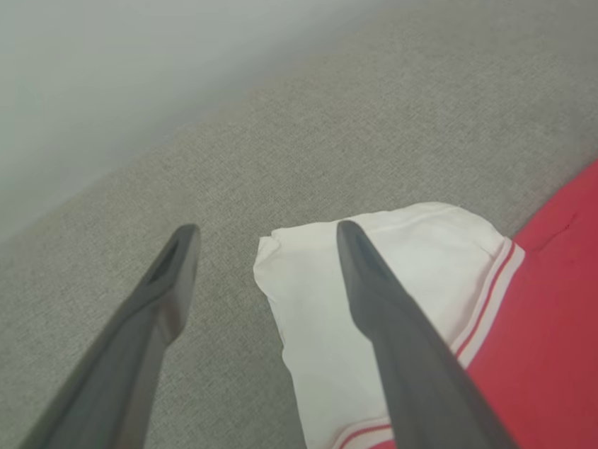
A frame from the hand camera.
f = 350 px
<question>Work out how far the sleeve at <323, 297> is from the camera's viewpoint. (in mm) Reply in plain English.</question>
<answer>The distance from the camera to the sleeve at <323, 297> comes out to 213 millimetres.</answer>
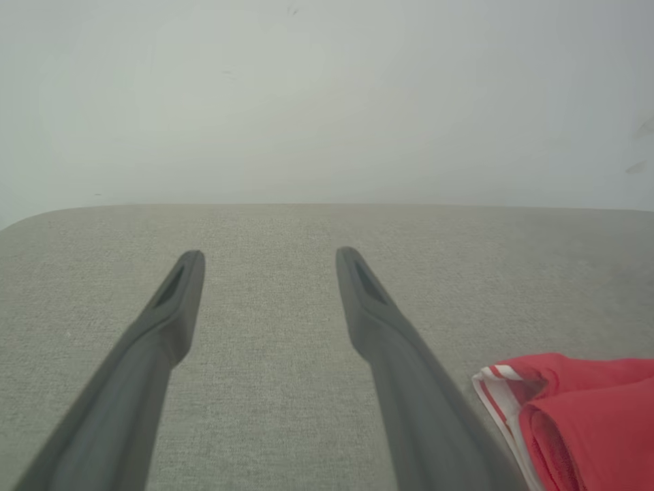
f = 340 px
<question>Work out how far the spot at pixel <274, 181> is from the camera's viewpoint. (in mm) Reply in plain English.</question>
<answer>The distance from the camera to the spot at pixel <274, 181> comes out to 659 millimetres.</answer>
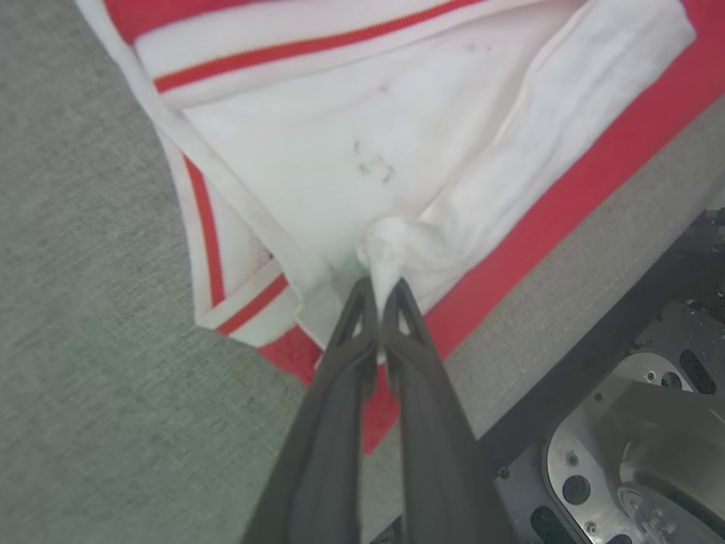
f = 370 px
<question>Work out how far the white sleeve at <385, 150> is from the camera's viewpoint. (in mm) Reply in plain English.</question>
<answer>The distance from the camera to the white sleeve at <385, 150> comes out to 113 millimetres.</answer>
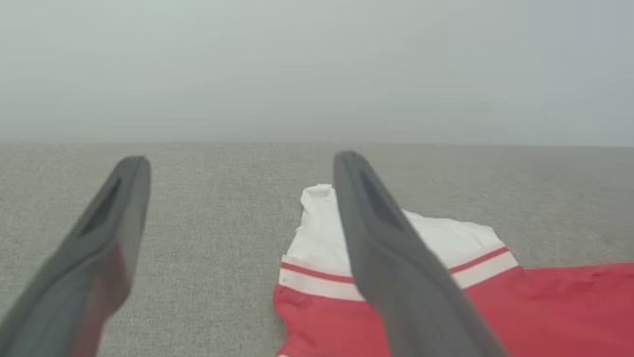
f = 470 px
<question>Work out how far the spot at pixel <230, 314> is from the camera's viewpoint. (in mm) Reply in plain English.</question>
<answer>The distance from the camera to the spot at pixel <230, 314> comes out to 286 millimetres.</answer>
